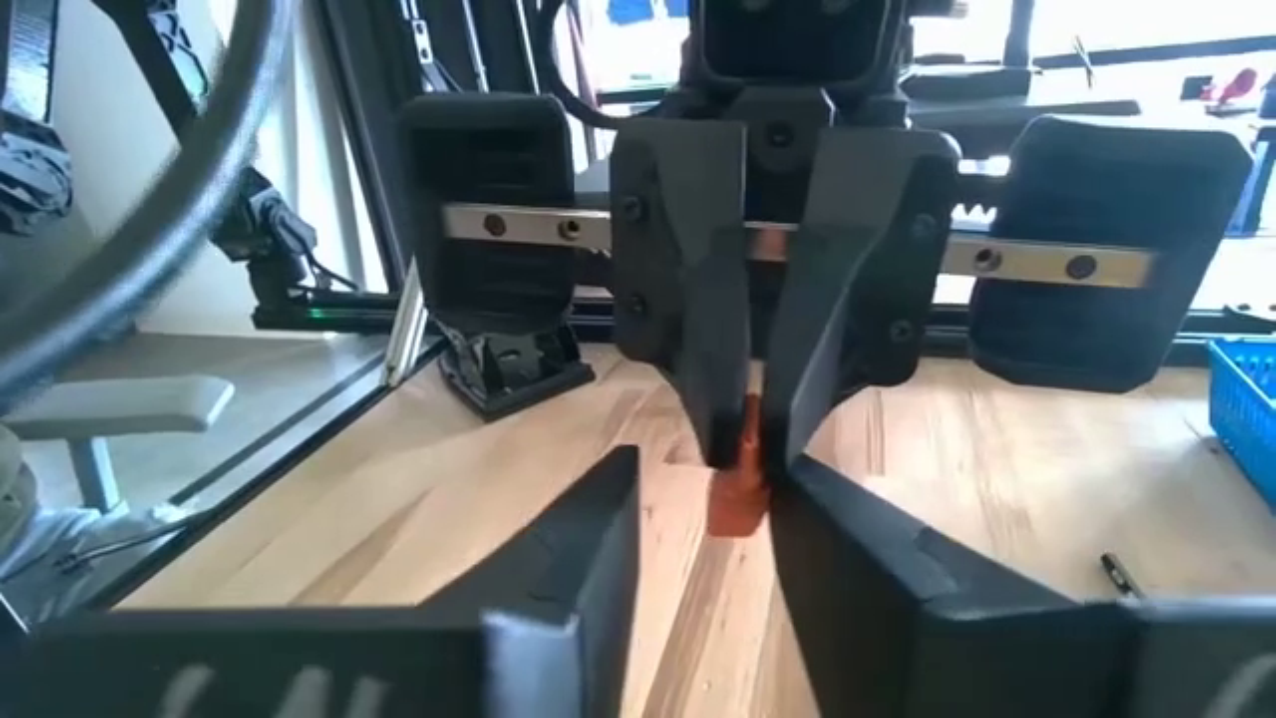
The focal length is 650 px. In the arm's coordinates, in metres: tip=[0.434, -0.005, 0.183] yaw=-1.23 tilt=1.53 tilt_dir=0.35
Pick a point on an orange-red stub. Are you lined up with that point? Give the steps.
Orange-red stub: pixel (738, 499)
Spot straight below the gripper: (713, 468)
Error right in the picture ≈ 0.004 m
Error up in the picture ≈ -0.006 m
Picture right, in the arm's axes = (cos(yaw), sin(yaw)) = (cos(-1.23), sin(-1.23)) = (0.334, -0.942)
Picture up, in the arm's axes = (-sin(yaw), cos(yaw)) = (0.942, 0.334)
Move = error right × picture right + error up × picture up = 0.004 × (0.334, -0.942) + (-0.006) × (0.942, 0.334) = (-0.004, -0.006) m
New position = tip + move = (0.434, -0.005) + (-0.004, -0.006) = (0.430, -0.011) m
Distance to move = √((-0.004)² + (-0.006)²) = 0.007 m
Lined up (within 0.02 m)? 0.007 < 0.02, so yes
